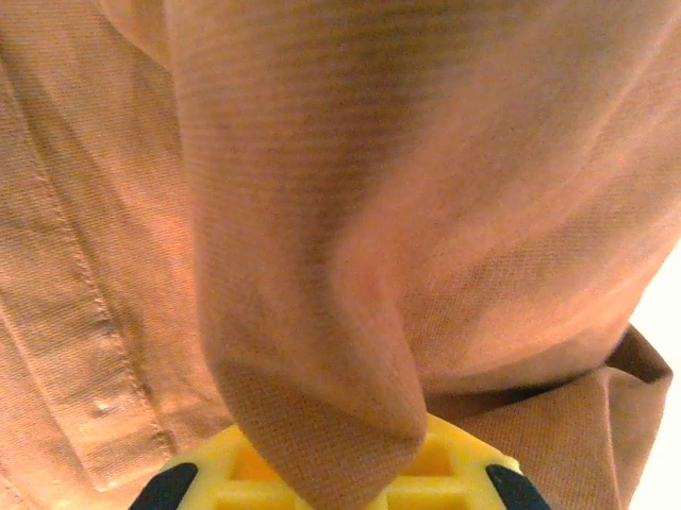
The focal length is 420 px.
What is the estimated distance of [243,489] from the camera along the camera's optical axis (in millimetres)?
59

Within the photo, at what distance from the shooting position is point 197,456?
66mm

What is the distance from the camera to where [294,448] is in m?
0.06

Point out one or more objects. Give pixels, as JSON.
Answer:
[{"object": "pants", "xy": [319, 213]}]

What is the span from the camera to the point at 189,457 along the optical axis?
0.07m

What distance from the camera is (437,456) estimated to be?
6.9 centimetres

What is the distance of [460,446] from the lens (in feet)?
0.22

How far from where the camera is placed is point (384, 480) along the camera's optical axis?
5.7 centimetres

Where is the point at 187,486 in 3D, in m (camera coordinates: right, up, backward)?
(-0.022, -0.032, -0.059)

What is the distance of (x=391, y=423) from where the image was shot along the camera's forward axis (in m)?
0.06
